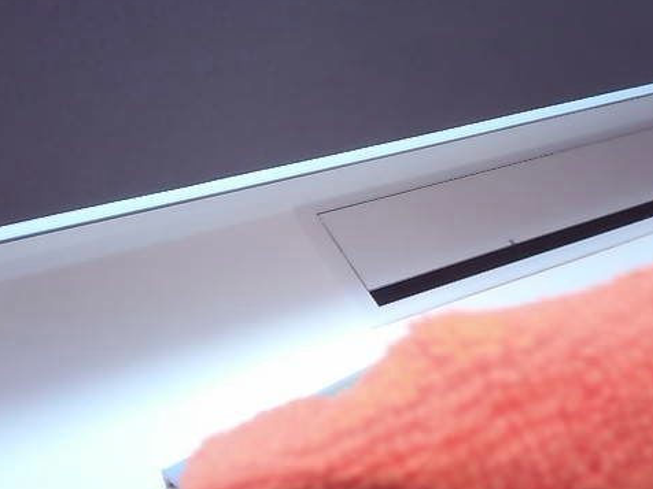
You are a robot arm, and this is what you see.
Q: I want to know how far the spot at pixel x=316, y=369 is from the camera.
A: 36.0 cm
Q: What's the depth of the spot at pixel x=490, y=304 in this frame?
A: 40.8 cm
Q: distance camera the spot at pixel x=166, y=221
A: 43.6 cm
Q: Depth to the spot at pixel x=102, y=277, please.
A: 39.5 cm
Q: Find the distance between the spot at pixel x=557, y=44 and the camera.
A: 50.3 cm
Q: So how far is the spot at pixel x=316, y=369 from the spot at pixel x=557, y=44?
A: 33.6 cm
Q: Report the depth value at the spot at pixel x=135, y=15.
A: 33.3 cm
